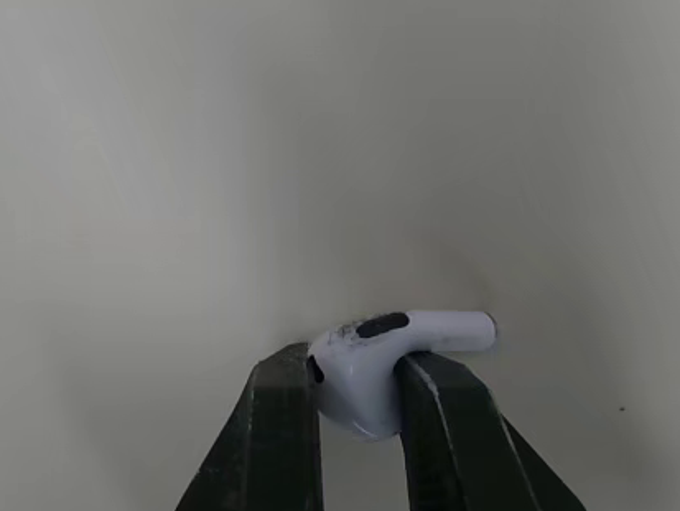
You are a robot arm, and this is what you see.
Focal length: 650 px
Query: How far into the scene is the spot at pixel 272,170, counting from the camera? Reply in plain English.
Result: The spot at pixel 272,170 sits about 9.7 cm away.
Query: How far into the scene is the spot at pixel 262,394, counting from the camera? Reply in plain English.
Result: The spot at pixel 262,394 sits about 7.4 cm away.
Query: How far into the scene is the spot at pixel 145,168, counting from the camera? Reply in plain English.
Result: The spot at pixel 145,168 sits about 9.6 cm away.
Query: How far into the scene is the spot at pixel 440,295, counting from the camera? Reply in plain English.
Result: The spot at pixel 440,295 sits about 10.3 cm away.
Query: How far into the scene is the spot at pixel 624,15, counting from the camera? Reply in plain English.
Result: The spot at pixel 624,15 sits about 9.7 cm away.
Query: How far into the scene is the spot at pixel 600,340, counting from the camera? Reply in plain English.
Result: The spot at pixel 600,340 sits about 10.7 cm away.
